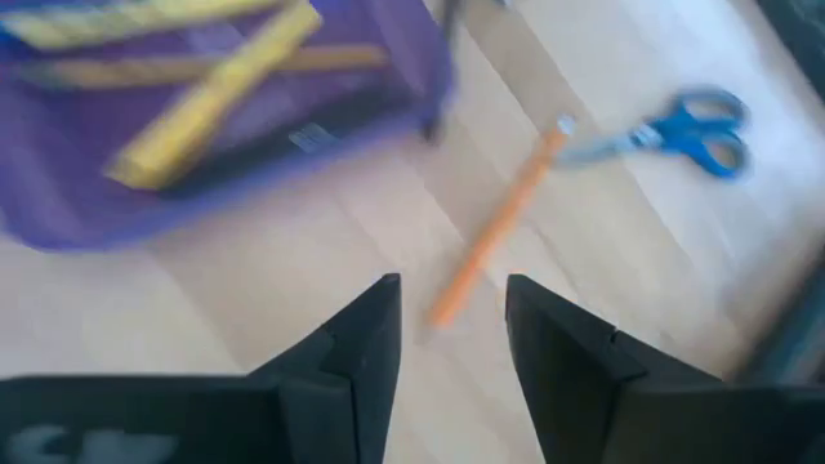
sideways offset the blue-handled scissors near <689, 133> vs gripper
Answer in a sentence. Measured sideways from the fingers, the position of the blue-handled scissors near <689, 133> is 20.8 centimeters to the right.
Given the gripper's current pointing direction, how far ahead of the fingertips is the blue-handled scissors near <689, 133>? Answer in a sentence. The remaining forward travel before the fingers are even with the blue-handled scissors near <689, 133> is 23.8 centimeters.
